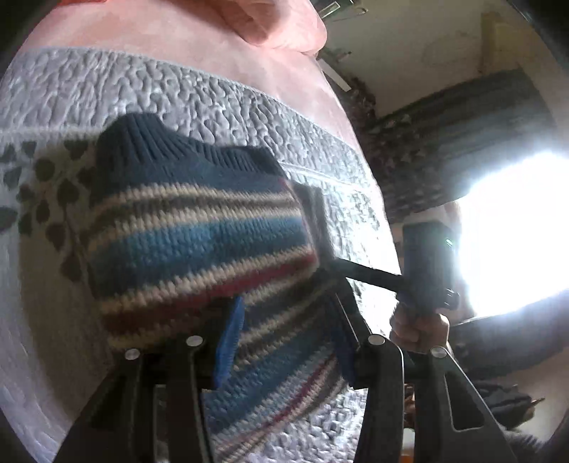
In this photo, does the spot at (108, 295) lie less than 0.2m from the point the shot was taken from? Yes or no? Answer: yes
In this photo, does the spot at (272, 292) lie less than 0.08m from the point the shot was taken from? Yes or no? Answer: no
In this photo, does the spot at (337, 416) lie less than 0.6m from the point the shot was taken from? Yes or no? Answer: yes
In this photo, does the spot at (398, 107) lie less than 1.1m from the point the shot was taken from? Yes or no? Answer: no
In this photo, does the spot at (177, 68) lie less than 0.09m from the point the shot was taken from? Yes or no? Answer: no
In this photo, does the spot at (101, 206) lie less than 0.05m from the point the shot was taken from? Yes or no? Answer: no
